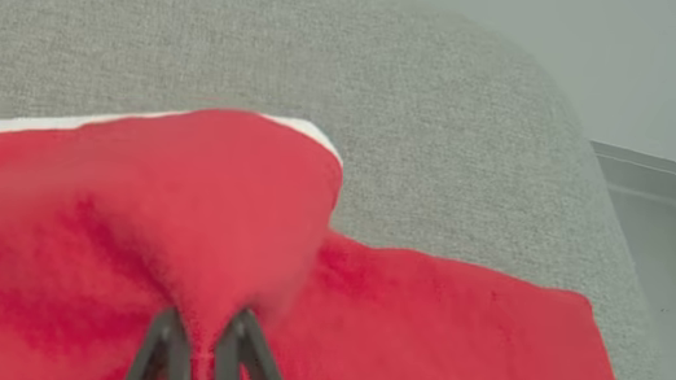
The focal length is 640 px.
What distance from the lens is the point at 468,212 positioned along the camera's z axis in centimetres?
31.4

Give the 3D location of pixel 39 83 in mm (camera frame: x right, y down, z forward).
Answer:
(-121, -45, 252)

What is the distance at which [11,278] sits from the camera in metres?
0.120

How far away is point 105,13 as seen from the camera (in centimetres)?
29.6

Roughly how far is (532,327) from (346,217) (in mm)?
81

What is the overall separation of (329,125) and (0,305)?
0.207m

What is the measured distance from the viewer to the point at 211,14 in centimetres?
32.6

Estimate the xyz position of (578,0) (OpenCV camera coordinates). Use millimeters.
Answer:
(229, -183, 733)

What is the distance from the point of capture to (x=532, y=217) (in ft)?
1.094

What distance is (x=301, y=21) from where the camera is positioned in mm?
355

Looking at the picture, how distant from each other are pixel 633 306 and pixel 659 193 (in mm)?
730

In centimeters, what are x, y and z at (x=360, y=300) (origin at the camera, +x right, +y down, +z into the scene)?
(0.8, 3.9, 23.5)

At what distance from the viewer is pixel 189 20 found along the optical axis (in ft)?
1.041

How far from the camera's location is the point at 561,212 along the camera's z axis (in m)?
0.346

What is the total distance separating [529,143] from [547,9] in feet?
1.344

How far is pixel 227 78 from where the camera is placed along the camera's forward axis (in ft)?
0.981

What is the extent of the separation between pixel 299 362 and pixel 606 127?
30.23 inches
